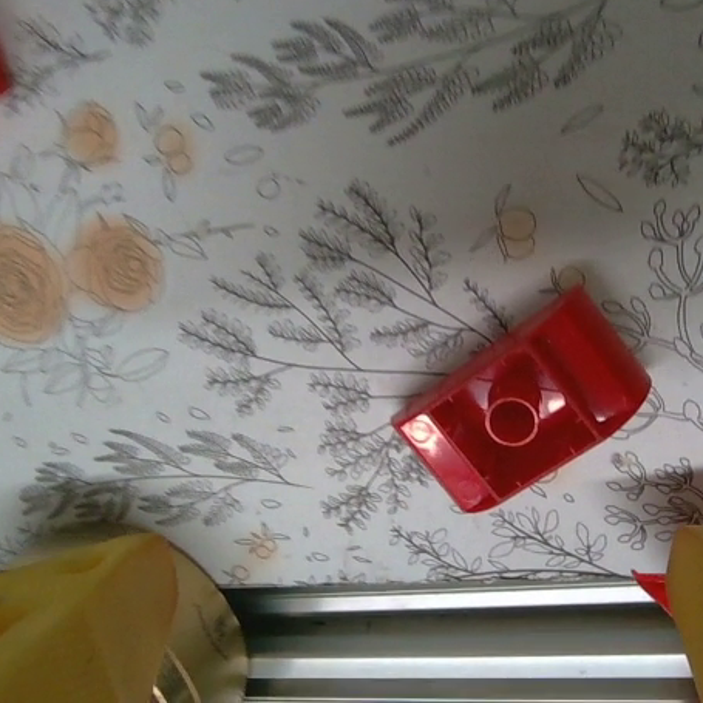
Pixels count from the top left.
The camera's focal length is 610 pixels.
In the approach direction, what's the distance between the fingertips and the upturned red lego at 523,402? (in cm) Reply in plain English.
Answer: I'd say 5.3cm.
Determine whether the gripper is lined up with the upturned red lego at 523,402 to a tolerance of 5cm. Write 1 for yes and 0 for no.
Answer: 1
